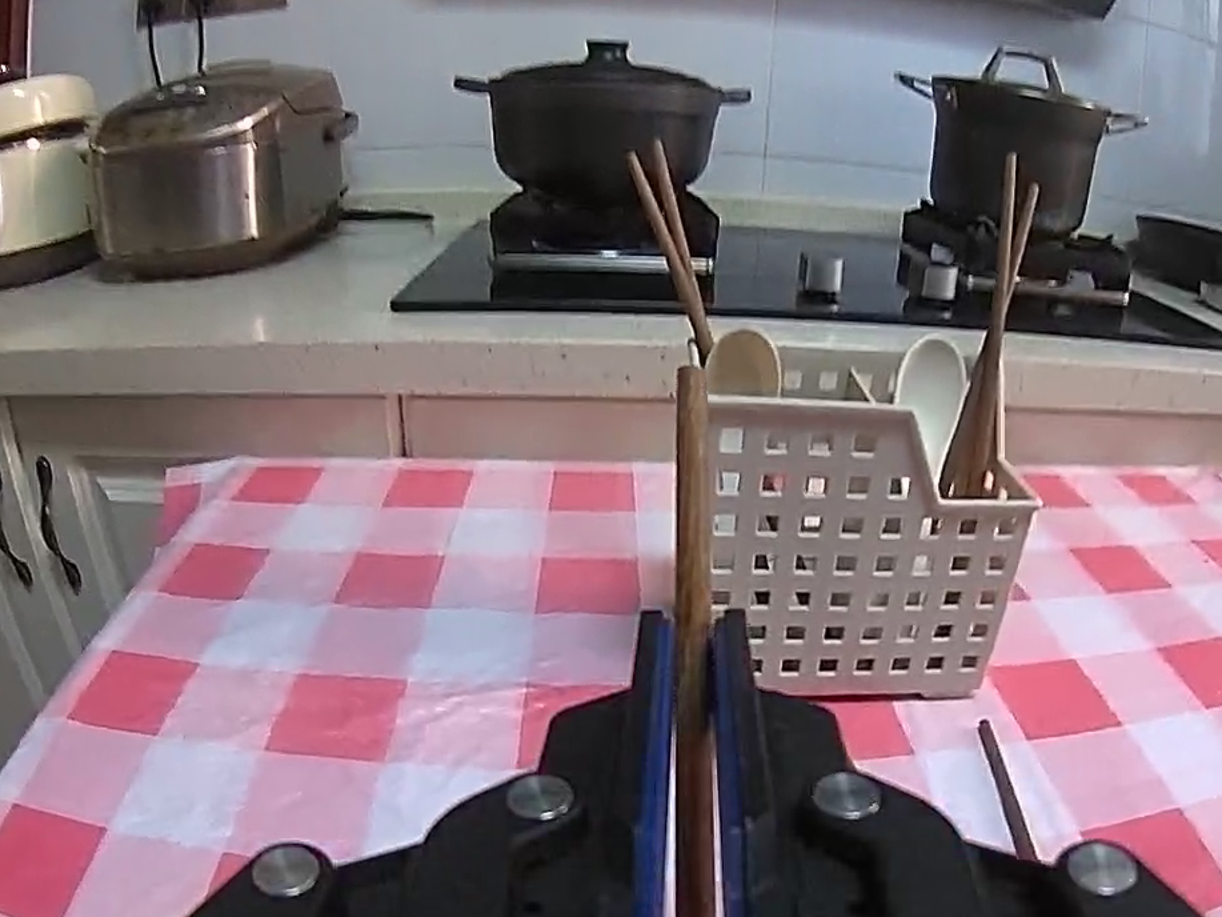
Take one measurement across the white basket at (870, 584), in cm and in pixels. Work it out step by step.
Physical size: about 15.8 cm
Opposite edges: (874, 352), (874, 695)
Apparent size = 695 - 352 = 343 px
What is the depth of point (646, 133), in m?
0.71
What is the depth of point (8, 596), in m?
0.59
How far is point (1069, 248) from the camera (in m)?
0.80
